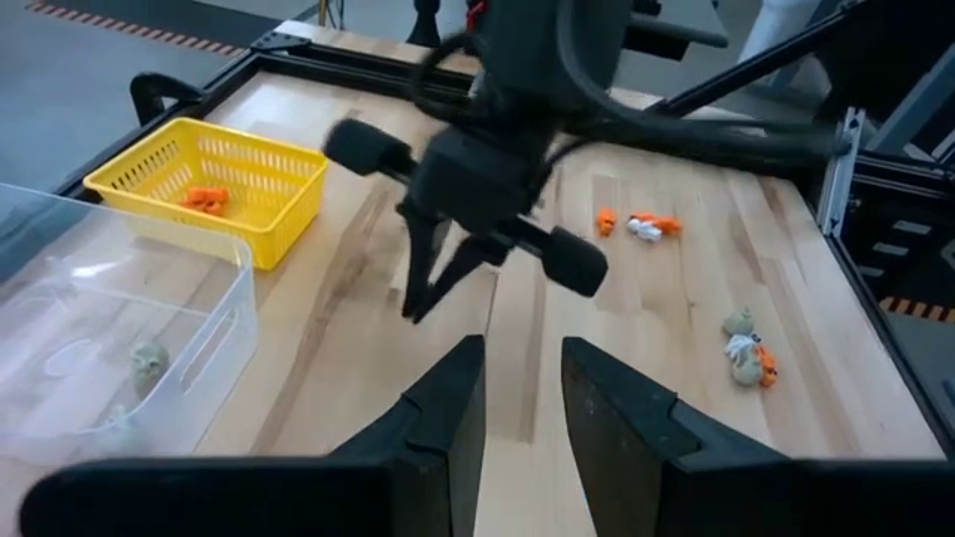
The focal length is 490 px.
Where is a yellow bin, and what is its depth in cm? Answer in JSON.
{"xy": [197, 154], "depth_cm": 45.0}
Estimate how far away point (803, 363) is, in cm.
41.2
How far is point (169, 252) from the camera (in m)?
0.396
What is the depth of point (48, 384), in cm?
30.6
